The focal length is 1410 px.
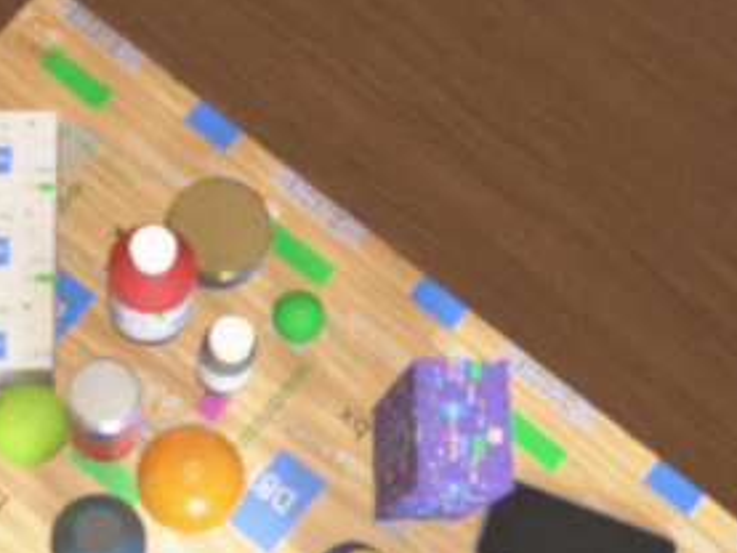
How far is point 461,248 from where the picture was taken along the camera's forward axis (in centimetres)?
205.7

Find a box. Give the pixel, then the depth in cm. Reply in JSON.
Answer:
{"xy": [9, 248], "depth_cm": 103.1}

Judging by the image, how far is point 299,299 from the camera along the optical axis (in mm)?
1089

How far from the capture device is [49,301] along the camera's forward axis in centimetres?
102.4

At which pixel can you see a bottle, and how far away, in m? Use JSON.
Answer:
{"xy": [99, 549], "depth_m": 0.863}

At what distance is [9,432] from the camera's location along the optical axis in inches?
39.56

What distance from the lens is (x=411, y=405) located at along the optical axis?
3.172ft

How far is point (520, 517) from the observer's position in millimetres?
1101

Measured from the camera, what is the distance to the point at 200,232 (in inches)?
43.24
